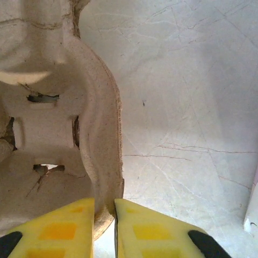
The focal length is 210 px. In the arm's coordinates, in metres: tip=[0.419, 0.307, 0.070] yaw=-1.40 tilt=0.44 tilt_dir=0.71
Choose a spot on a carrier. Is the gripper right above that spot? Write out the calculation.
Carrier: pixel (39, 134)
Going straight down, the gripper lands at: (104, 209)
Error right in the image: about -0.051 m
Error up in the image: about 0.029 m
Image right, in the arm's axes = (cos(yaw), sin(yaw)) = (cos(-1.40), sin(-1.40)) = (0.170, -0.985)
Image up, in the arm's axes = (-sin(yaw), cos(yaw)) = (0.985, 0.170)
Move = error right * image right + error up * image up = -0.051 * (0.170, -0.985) + 0.029 * (0.985, 0.170) = (0.020, 0.055) m
Target = tip + move = (0.419, 0.307) + (0.020, 0.055) = (0.439, 0.362) m
Distance to move = sqrt(0.020^2 + 0.055^2) = 0.059 m
Lined up (within 0.02 m)? 0.059 >= 0.02, so no
